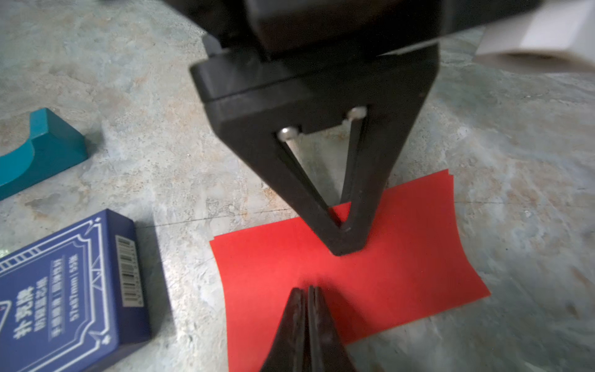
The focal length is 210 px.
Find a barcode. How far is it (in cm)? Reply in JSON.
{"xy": [131, 287], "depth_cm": 9.4}
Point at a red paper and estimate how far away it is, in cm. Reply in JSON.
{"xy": [410, 276], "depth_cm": 10.0}
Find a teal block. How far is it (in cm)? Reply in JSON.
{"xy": [56, 158], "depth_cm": 13.0}
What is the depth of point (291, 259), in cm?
10.4
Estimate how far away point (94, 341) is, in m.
0.078
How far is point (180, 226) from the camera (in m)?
0.118
